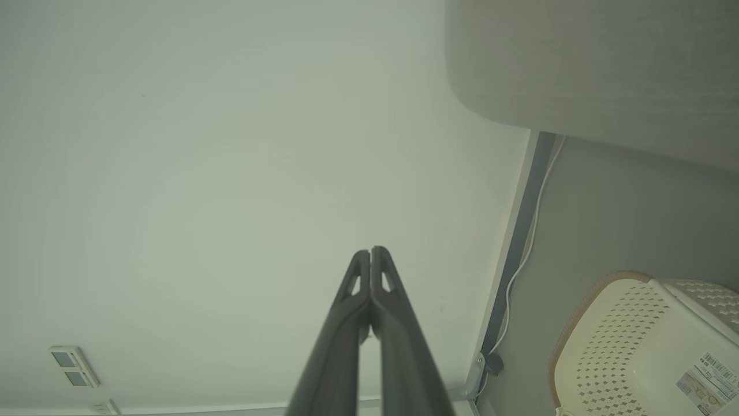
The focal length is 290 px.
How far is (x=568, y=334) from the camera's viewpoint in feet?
1.471

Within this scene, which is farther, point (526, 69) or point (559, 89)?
point (526, 69)

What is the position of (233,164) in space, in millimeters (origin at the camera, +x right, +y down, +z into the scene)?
(-290, -143, 609)

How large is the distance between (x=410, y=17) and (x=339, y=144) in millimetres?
277

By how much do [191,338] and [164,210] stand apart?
395 mm

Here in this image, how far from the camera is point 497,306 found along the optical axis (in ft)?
2.889

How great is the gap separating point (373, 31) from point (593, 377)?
741mm

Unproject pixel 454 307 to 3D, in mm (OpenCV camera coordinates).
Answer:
(266, 235, 876)

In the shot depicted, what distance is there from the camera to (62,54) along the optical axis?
477 mm

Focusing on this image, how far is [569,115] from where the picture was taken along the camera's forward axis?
22.6cm

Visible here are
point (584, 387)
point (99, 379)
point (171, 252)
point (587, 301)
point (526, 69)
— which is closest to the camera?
point (526, 69)

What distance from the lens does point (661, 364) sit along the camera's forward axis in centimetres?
42.1

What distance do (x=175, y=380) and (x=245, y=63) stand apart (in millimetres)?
922

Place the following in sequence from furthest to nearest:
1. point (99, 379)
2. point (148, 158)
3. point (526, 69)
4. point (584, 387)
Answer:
point (99, 379)
point (148, 158)
point (584, 387)
point (526, 69)

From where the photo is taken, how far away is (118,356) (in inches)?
31.26

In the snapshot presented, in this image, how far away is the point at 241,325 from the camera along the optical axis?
80.2 cm

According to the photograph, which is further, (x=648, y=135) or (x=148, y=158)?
(x=148, y=158)

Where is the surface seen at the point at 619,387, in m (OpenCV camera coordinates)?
(0.431, 0.269, 0.465)

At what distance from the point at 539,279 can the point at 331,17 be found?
2.503 ft

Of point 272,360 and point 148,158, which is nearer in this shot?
point 148,158

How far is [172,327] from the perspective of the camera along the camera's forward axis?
2.540ft

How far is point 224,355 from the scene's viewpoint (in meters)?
0.841

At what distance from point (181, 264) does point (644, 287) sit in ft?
2.960
